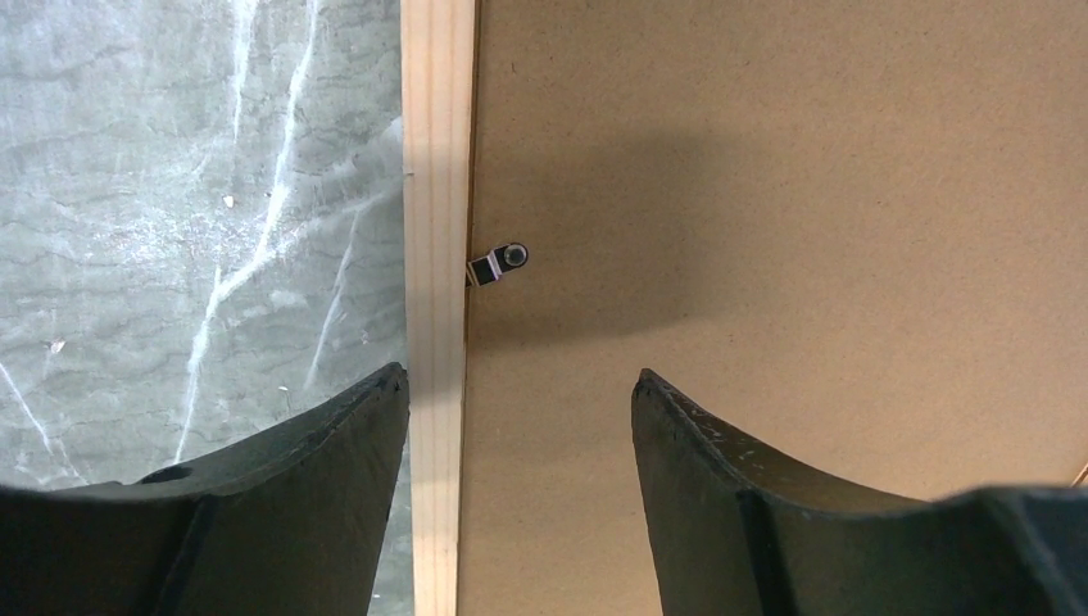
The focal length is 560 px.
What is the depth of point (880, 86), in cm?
15.2
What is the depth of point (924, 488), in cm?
24.1
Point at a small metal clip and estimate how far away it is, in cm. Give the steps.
Location: (508, 257)
Edges: (465, 280), (527, 248)
Size in the image = √((527 − 465)² + (280 − 248)²) = 70 px
Real size ≈ 1.9 cm
Distance = focal length × real size / size in the image = 560 × 1.9 / 70 = 15.2 cm
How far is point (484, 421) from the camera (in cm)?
18.1
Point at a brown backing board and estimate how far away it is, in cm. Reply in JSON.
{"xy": [783, 173], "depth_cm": 15.9}
